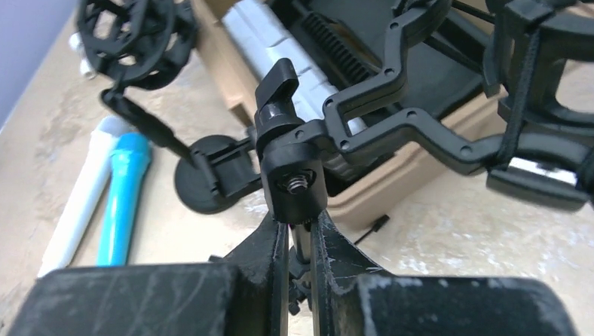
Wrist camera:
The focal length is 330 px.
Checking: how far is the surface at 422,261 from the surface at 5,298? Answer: Estimated: 56.0 centimetres.
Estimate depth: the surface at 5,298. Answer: Depth: 46.1 centimetres.
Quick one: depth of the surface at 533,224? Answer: The camera is 32.4 centimetres from the surface at 533,224.
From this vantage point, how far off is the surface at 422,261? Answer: Roughly 33.9 centimetres.
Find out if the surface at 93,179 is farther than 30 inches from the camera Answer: No.
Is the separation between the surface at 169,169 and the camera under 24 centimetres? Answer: No.
